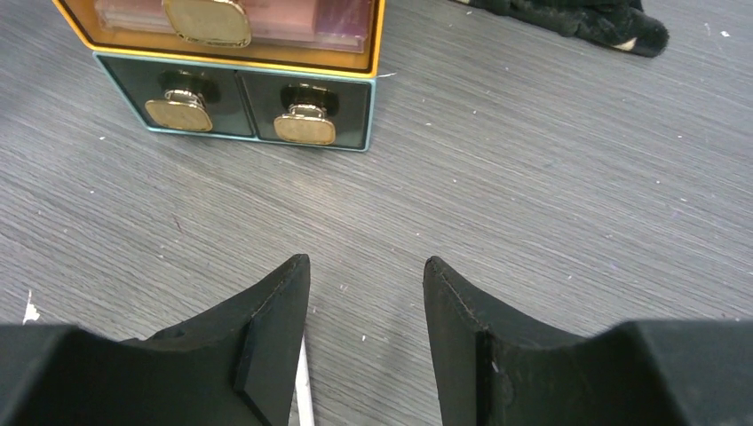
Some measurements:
Input: With pixel rows counted downward from the top edge, which has the smaller row number, the thin white stick located at [302, 407] or the gold handle located at [305, 126]?
Output: the gold handle
Input: Which of the thin white stick located at [302, 407] or the gold handle located at [305, 126] would a wiper moving upward from the image's bottom border reach sooner?
Output: the thin white stick
